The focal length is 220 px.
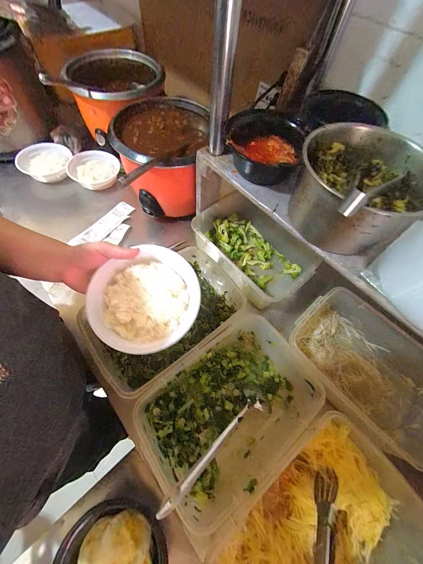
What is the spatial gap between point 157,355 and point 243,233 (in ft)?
1.402

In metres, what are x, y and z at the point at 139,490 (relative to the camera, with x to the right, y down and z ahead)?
(-0.138, 0.398, 0.418)

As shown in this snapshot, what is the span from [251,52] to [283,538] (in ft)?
3.949

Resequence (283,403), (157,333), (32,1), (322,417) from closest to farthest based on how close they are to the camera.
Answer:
(157,333) → (322,417) → (283,403) → (32,1)

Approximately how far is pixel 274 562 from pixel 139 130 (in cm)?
94.0

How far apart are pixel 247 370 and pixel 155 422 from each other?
21.7 cm

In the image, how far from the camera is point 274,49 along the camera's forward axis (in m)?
0.644

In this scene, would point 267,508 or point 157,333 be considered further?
point 267,508

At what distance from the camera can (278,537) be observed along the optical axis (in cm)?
36.1

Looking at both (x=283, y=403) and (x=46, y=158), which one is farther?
(x=46, y=158)

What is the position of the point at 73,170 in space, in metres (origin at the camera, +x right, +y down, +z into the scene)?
(-0.471, -0.381, 0.749)

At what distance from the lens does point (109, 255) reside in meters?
0.344

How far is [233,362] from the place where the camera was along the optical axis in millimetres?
496

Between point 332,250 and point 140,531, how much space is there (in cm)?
57.6

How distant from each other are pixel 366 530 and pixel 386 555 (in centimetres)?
3.1

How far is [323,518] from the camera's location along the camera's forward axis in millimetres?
338

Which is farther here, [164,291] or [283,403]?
[283,403]

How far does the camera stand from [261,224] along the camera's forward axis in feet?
2.215

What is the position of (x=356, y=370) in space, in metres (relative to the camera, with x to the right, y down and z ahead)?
(0.342, 0.209, 0.518)

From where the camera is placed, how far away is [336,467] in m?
0.382

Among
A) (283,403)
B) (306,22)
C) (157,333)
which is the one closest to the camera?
(157,333)

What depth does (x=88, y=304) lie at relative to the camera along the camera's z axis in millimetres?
328

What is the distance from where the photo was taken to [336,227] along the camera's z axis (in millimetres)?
322
